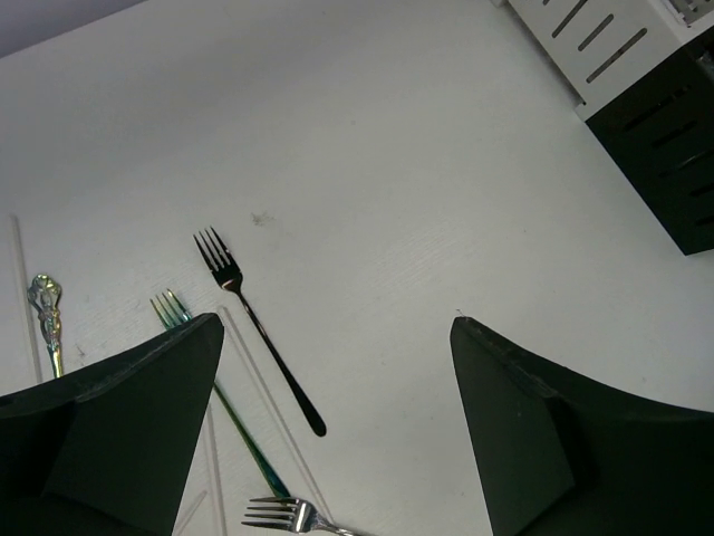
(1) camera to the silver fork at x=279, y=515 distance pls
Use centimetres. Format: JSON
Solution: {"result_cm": 36.8}
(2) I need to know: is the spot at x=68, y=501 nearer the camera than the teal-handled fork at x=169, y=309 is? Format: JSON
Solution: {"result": true}
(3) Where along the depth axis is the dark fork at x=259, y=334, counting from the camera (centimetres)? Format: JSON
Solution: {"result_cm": 39.7}
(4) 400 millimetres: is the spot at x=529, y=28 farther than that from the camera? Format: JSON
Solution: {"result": true}
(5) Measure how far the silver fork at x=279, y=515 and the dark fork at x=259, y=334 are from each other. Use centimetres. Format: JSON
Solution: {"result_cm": 15.5}
